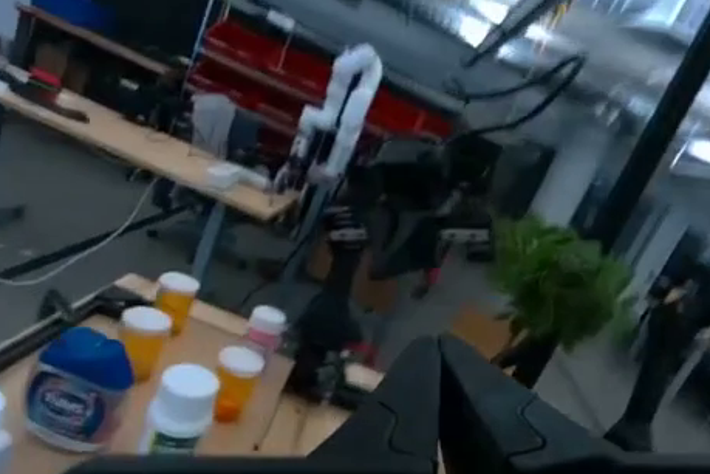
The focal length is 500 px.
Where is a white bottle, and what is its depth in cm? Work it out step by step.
Position in the image: (180, 411)
Edge pixels: (151, 404), (211, 419)
Apparent size = √((211 - 151)² + (419 - 404)²) = 62 px
Actual size ≈ 4.5 cm
Depth = focal length · actual size / apparent size = 500 · 4.5 / 62 = 36.3 cm
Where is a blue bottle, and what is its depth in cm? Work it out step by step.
Position in the image: (79, 384)
Edge pixels: (59, 447), (97, 332)
Apparent size = √((97 - 59)² + (447 - 332)²) = 121 px
Actual size ≈ 9.4 cm
Depth = focal length · actual size / apparent size = 500 · 9.4 / 121 = 38.8 cm
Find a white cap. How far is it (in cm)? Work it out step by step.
Position in the image: (242, 361)
Edge pixels: (220, 361), (263, 361)
Apparent size = 263 - 220 = 43 px
Actual size ≈ 4.3 cm
Depth = focal length · actual size / apparent size = 500 · 4.3 / 43 = 50.0 cm
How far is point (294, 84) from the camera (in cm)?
405.0
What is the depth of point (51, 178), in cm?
350.3
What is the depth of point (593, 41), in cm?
411.0
